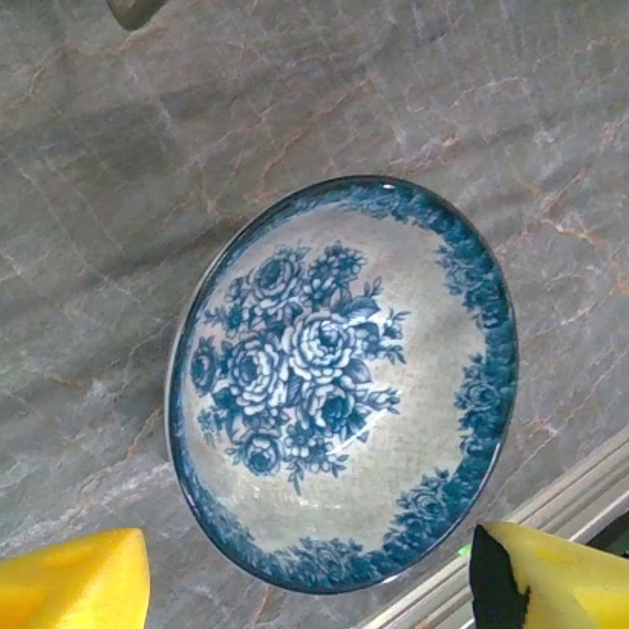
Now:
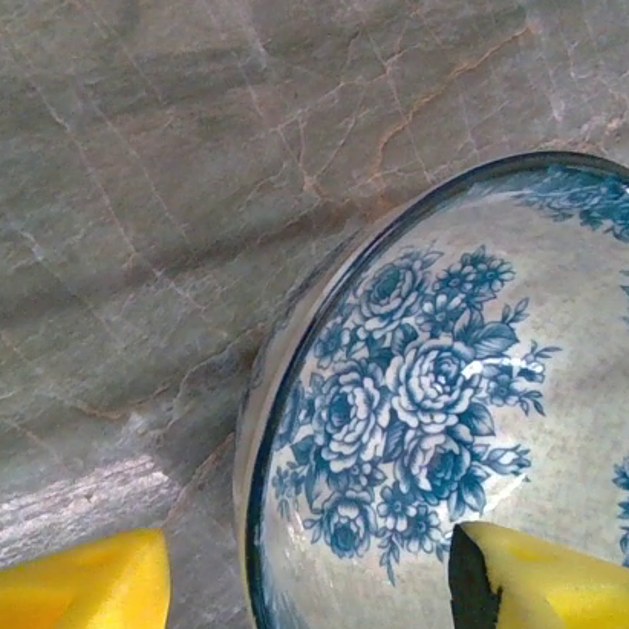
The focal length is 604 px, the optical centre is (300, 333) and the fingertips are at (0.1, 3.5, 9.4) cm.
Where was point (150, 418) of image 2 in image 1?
[108, 384]
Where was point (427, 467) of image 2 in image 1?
[322, 409]
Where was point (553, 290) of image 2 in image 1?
[396, 268]
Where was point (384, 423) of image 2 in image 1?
[285, 377]
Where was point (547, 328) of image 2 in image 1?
[398, 297]
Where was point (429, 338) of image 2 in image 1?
[312, 312]
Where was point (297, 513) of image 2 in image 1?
[220, 443]
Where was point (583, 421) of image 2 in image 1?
[432, 364]
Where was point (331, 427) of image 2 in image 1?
[242, 381]
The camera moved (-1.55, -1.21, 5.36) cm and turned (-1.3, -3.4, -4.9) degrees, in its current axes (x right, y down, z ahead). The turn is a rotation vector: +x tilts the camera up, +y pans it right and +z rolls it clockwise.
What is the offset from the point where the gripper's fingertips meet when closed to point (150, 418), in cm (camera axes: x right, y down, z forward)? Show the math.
Same point in image 1: (108, 384)
Lens distortion: small
With the camera's turn undone = (108, 384) rotated by (1.3, 3.4, 4.9) degrees = (144, 355)
Shift in y = 355 - 418 = -63 px
Pixels from centre = 355 - 333 = 22 px
Depth = (focal length * move down - pixels from centre * move ahead) / shift = (604 * (-1.21) - 22 * 5.36) / (-63) = (-730.84 - 117.92) / (-63) = -848.76 / (-63) = 13.5 cm
Right of the camera = (x - centre x) * depth / focal length = (150 - 300) * 13.5 / 604 = -3.4 cm
Down from the camera = (y - centre y) * depth / focal length = (418 - 333) * 13.5 / 604 = 1.9 cm
Offset = (right, down, depth) - fingertips = (-3.4, 1.9, 13.5) - (0.1, 3.5, 9.4) = (-3.5, -1.6, 4.1) cm
Between the fingers? no
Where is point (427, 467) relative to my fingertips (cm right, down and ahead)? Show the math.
Same point in image 1: (322, 409)
Lens distortion: small
With the camera's turn undone = (322, 409) rotated by (1.3, 3.4, 4.9) degrees = (352, 399)
Shift in x = 352 - 427 = -75 px
Pixels from centre = 352 - 300 = 52 px
Depth = (focal length * move right - pixels from centre * move ahead) / shift = (604 * (-1.55) - 52 * 5.36) / (-75) = (-936.2 - 278.72) / (-75) = -1214.92 / (-75) = 16.2 cm
Right of the camera = (x - centre x) * depth / focal length = (427 - 300) * 16.2 / 604 = 3.4 cm
Down from the camera = (y - centre y) * depth / focal length = (467 - 333) * 16.2 / 604 = 3.6 cm
Offset = (right, down, depth) - fingertips = (3.4, 3.6, 16.2) - (0.1, 3.5, 9.4) = (3.3, 0.1, 6.8) cm
Between the fingers? no
